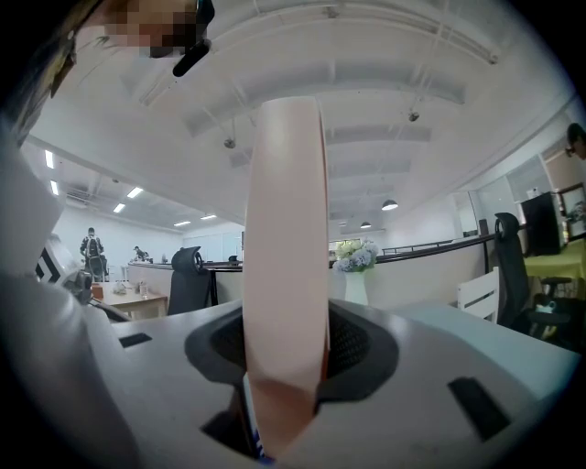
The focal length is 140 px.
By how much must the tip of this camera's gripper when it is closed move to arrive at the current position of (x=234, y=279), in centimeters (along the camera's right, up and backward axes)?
(-33.6, -23.1, -64.0)

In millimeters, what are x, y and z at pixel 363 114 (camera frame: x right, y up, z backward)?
(1389, 2333, -2120)

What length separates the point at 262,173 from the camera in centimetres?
8.2

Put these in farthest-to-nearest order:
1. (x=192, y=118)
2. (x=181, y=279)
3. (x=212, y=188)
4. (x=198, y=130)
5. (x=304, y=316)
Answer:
(x=212, y=188)
(x=198, y=130)
(x=192, y=118)
(x=181, y=279)
(x=304, y=316)

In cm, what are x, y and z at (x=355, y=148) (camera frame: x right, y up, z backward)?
(153.1, 203.7, -296.8)

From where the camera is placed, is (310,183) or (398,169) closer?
(310,183)

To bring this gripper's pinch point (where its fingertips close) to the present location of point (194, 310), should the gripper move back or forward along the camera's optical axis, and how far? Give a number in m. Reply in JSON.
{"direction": "forward", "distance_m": 0.477}

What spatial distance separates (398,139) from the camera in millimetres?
2444

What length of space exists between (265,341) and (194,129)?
11.540ft

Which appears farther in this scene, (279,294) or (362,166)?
(362,166)

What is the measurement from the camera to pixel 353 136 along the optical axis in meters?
2.668

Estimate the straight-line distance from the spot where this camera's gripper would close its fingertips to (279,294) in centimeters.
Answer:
3.9

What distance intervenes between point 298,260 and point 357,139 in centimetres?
368.0

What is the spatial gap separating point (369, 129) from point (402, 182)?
244.9 cm

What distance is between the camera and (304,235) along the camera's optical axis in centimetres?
7.6

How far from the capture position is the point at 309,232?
0.251 feet

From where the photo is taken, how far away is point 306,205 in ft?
0.256

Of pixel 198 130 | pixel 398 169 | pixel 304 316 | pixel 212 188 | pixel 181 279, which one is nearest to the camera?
pixel 304 316

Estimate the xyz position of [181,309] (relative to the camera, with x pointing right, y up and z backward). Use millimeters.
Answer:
(-671, -468, -629)

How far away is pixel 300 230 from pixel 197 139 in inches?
141.04

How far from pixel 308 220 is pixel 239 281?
0.792 meters

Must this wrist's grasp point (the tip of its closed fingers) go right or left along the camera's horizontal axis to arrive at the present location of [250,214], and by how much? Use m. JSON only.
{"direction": "left", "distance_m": 0.018}

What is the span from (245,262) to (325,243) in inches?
1.80

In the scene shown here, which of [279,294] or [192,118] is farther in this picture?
[192,118]

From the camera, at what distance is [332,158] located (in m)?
3.341

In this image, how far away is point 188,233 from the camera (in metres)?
5.243

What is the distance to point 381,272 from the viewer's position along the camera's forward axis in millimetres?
585
